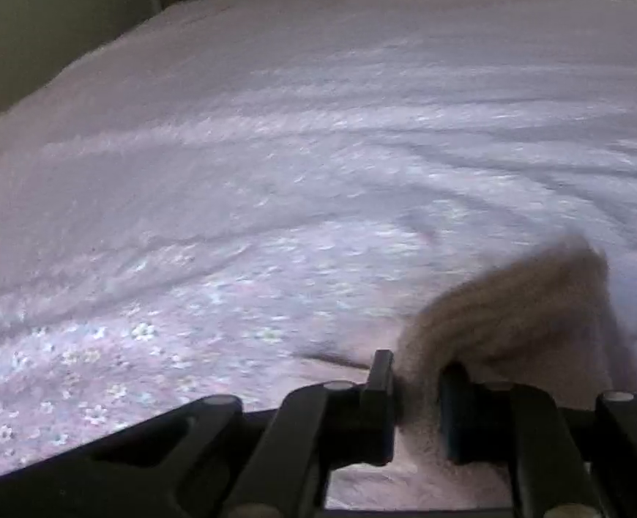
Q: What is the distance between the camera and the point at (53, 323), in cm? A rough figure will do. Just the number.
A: 30
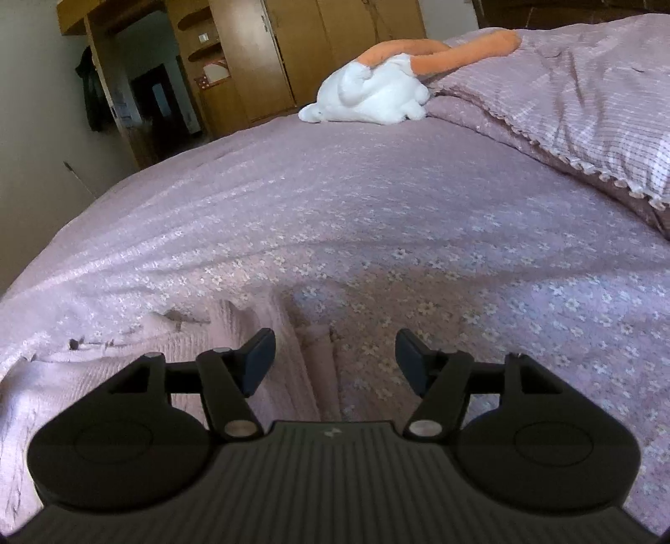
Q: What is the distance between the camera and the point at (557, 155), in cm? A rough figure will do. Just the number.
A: 32
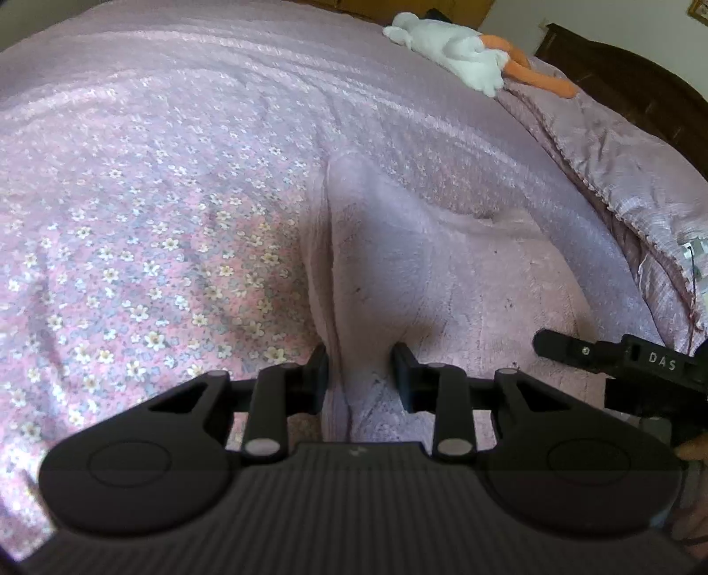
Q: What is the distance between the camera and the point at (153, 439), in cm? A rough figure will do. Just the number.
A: 5
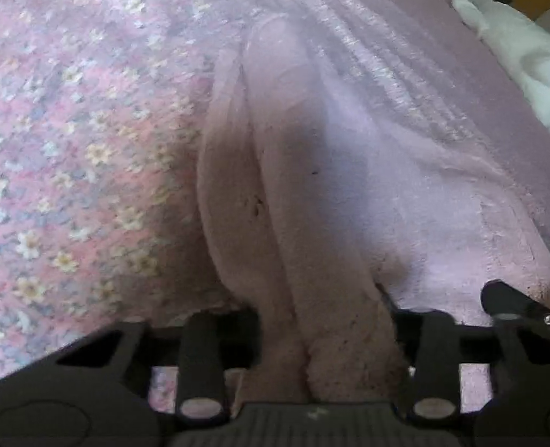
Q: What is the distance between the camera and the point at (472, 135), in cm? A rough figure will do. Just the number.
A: 40
